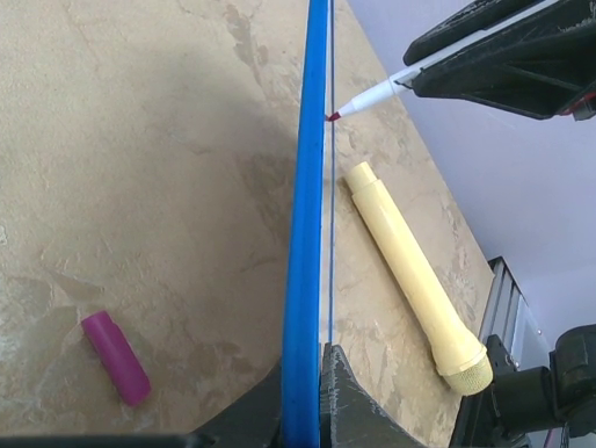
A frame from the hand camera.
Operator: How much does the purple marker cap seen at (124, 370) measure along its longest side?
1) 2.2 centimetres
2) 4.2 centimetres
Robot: 2) 4.2 centimetres
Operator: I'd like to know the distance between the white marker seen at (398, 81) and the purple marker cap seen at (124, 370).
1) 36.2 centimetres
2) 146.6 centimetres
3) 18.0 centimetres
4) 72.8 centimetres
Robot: 3) 18.0 centimetres
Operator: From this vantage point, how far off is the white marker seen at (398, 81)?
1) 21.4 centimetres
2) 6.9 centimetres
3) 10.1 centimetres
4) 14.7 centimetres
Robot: 1) 21.4 centimetres
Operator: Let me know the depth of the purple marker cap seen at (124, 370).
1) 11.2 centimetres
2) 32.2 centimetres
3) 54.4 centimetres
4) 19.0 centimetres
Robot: 4) 19.0 centimetres
